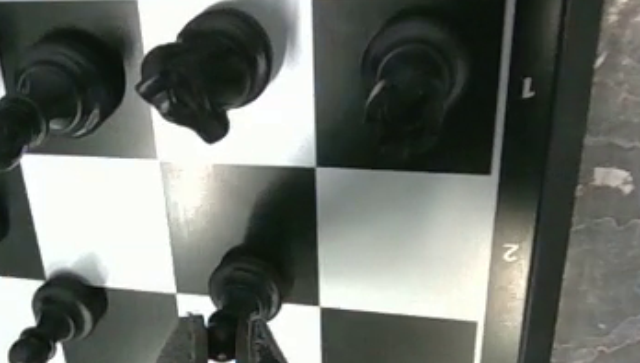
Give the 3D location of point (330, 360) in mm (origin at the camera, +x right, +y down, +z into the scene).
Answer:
(2, 39, 169)

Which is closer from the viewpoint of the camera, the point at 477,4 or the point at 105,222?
the point at 477,4

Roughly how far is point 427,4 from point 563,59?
0.024 m

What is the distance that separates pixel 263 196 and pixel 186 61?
3.7cm

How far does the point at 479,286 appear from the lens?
15.5cm

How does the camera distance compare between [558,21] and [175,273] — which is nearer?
[558,21]

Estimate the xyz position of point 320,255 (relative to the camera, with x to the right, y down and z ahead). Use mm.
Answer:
(0, 15, 159)

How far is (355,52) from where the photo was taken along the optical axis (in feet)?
0.457

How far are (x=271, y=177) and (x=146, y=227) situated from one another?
0.031m

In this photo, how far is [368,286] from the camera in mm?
160

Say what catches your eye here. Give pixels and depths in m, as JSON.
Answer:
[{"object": "sixth pawn", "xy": [56, 314], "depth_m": 0.167}, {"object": "black pawn", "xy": [243, 282], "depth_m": 0.158}]

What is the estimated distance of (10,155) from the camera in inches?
4.97

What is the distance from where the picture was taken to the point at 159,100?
0.406 ft

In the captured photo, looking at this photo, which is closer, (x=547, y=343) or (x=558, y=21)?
(x=558, y=21)

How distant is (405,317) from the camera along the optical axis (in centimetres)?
16.1

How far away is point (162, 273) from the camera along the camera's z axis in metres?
0.168

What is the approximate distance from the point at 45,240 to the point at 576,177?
0.109 metres

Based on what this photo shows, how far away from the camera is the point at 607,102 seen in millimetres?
153
